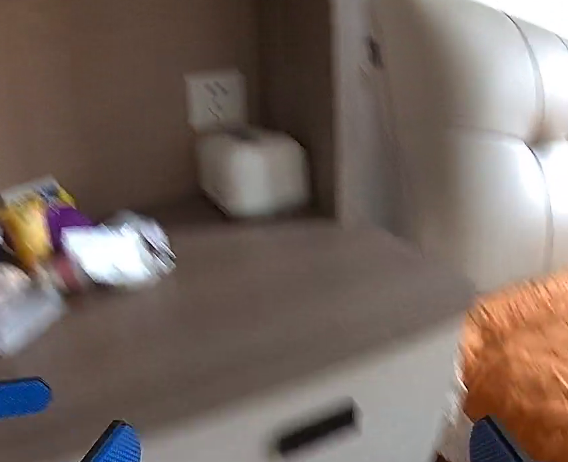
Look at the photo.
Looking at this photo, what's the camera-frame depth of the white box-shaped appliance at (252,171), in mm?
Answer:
478 mm
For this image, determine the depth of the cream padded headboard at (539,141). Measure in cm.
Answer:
67.4 cm
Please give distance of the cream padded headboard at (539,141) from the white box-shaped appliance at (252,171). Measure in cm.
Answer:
57.1 cm
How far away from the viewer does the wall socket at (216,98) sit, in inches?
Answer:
23.3 in
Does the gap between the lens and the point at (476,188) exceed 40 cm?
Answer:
Yes
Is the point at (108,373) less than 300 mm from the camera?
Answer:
Yes
